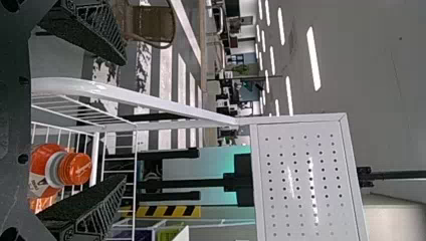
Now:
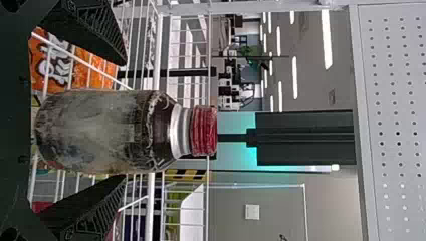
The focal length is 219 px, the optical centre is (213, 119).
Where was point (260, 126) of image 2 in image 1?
[239, 169]
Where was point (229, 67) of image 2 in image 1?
[226, 88]
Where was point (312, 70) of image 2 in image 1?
[304, 90]
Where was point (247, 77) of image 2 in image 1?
[245, 95]
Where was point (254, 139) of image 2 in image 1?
[232, 183]
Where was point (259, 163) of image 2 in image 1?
[239, 204]
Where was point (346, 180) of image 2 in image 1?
hidden
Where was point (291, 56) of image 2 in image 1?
[284, 76]
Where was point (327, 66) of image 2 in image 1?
[316, 87]
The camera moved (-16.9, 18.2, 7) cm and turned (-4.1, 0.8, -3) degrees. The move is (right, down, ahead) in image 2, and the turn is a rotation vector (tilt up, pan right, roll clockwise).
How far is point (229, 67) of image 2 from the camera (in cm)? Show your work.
Match in image 1: (226, 88)
Lens distortion: small
Corrected for the turn = (226, 88) rotated by (4.1, -0.8, 3) degrees = (225, 73)
Shift in y = 73 - 67 = 6 px, too small to triangulate
Depth ~ 921.7 cm
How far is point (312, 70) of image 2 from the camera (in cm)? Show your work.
Match in image 1: (304, 90)
Lens distortion: small
Corrected for the turn = (304, 90) rotated by (4.1, -0.8, 3) degrees = (303, 79)
Shift in x = 303 - 312 = -9 px, too small to triangulate
Depth ~ 471.1 cm
